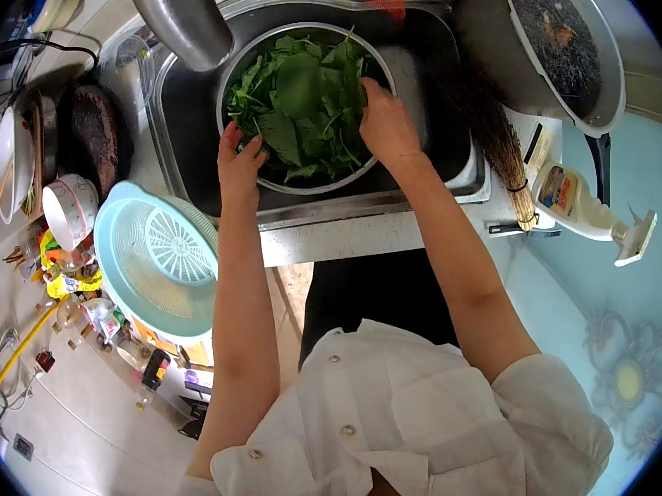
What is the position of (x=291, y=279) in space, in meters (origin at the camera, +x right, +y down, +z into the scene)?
(-0.221, 0.181, 1.414)

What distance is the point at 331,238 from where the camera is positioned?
43.7 centimetres

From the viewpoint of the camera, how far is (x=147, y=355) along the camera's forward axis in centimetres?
70.6

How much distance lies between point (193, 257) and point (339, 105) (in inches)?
15.70

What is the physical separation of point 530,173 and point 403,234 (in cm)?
27.7

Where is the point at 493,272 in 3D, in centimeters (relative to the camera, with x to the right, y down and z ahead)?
(19.0, 3.0, 25.3)

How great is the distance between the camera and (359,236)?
432mm

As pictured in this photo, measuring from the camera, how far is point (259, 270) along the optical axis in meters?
0.32

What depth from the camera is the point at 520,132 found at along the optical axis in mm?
311

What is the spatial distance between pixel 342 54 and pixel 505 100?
10.29 inches

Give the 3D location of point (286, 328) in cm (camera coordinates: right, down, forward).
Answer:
(-24.5, 44.5, 133.0)

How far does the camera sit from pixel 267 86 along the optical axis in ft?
1.16

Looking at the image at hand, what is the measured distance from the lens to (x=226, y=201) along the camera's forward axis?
29.3cm

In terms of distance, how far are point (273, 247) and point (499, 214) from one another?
0.42 meters

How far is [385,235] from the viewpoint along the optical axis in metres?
0.43

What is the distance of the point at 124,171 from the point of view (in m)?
0.38

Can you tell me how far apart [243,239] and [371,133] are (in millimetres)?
203

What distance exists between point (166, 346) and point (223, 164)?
71.3 centimetres
